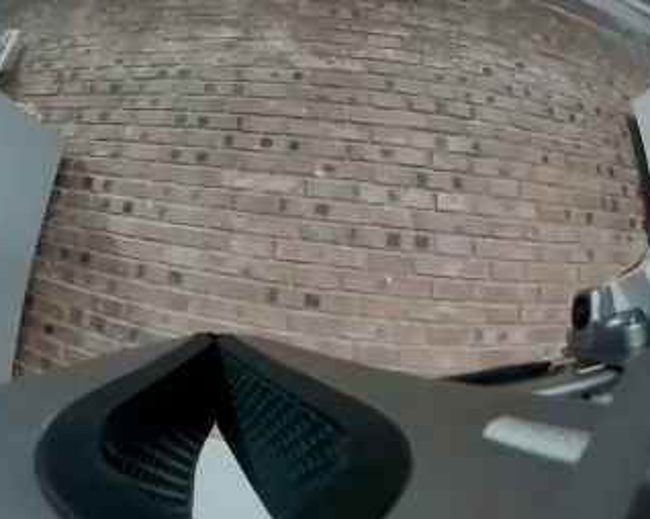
Judging by eye, the spot at <354, 70> is 86cm from the camera.
A string stretched from the spot at <119, 9> to the spot at <178, 160> would measure 76cm.
Subtracting the depth of the spot at <178, 160> from that of the spot at <438, 191> gives 11cm.
From where the picture was taken, the spot at <50, 358> is about 66cm away.
Taking depth into account, the spot at <50, 358> and the spot at <250, 321> are 60cm apart.
The spot at <119, 9> has a depth from the camera of 74cm.
The z-distance from the camera to the spot at <254, 199> is 79cm.
The actual distance between the spot at <354, 70> and the spot at <438, 191> is close to 43cm.
